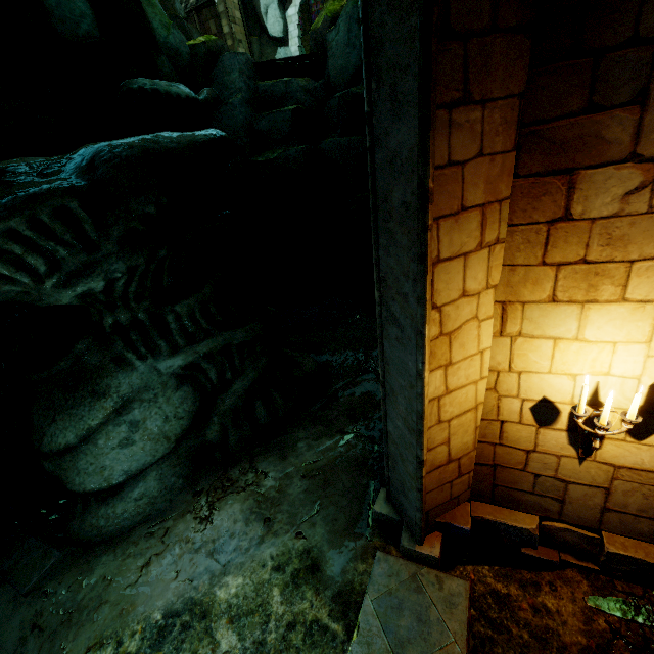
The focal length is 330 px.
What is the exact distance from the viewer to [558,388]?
303 cm

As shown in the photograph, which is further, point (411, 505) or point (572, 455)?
point (411, 505)

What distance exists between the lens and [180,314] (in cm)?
547

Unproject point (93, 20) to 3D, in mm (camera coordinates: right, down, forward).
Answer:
(-5634, -7385, 7891)

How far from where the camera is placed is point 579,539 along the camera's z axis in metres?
3.60

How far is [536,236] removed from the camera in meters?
2.56

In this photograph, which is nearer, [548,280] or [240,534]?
[548,280]

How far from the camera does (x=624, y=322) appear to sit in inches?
102

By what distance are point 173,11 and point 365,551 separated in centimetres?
1725

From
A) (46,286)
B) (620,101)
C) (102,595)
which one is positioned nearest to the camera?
(620,101)

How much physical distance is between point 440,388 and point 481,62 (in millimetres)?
2474

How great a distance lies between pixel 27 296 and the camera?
4.27 meters

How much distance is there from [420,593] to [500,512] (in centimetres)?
131

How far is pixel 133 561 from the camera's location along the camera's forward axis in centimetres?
471

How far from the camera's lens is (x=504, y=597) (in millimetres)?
3611

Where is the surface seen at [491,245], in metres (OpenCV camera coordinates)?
(1.32, -0.66, 2.64)

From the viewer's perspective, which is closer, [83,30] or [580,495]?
[580,495]

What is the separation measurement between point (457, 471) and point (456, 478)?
121 mm

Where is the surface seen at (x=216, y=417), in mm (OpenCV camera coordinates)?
(-2085, 1700, 6148)

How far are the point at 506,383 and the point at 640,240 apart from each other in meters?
1.54

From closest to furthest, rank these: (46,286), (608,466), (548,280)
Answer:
1. (548,280)
2. (608,466)
3. (46,286)

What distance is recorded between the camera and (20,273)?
12.9 feet

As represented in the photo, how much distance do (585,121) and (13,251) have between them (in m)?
5.62
